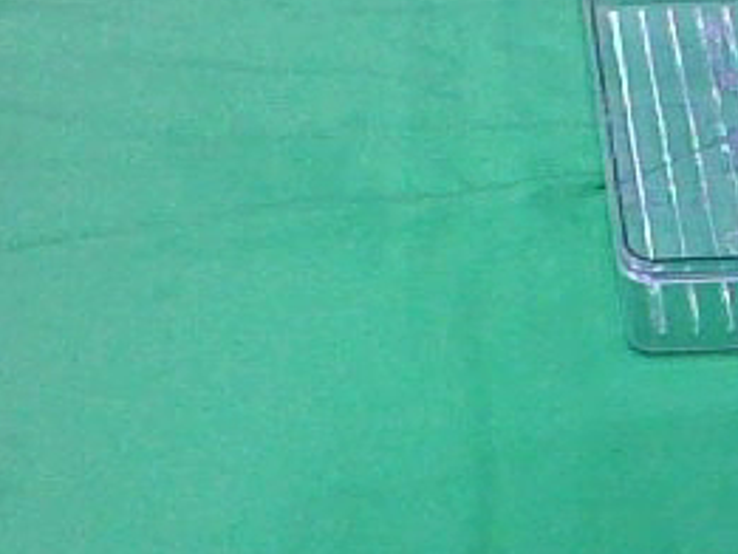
I want the one farther from the camera, the surface at (366, 187) or the surface at (7, 521).
[1] the surface at (366, 187)
[2] the surface at (7, 521)
[1]
How far is the surface at (349, 55) from where the picture was taken?
[1] 0.541m
[2] 0.997m
[3] 0.294m
[1]
How far from the camera would you say the surface at (357, 524) is?
[1] 0.850m
[2] 0.408m
[2]
Please estimate how far the surface at (476, 549) lies from the surface at (366, 187).
[1] 0.149m
[2] 0.320m
[1]
how much further is the surface at (711, 9) than the surface at (476, 549) from the cam
[1] 0.295m
[2] 0.423m
[3] 0.206m
[4] 0.144m
[4]
Estimate the distance from the camera to the surface at (383, 377).
[1] 0.441m
[2] 0.618m
[1]
How far is the surface at (711, 9) located from the surface at (349, 55)?
[1] 0.635m
[2] 0.144m
[3] 0.302m
[2]
Q: distance between the surface at (7, 521) and the surface at (357, 524)?
[1] 0.022m
[2] 0.223m
[3] 0.102m
[4] 0.047m
[3]
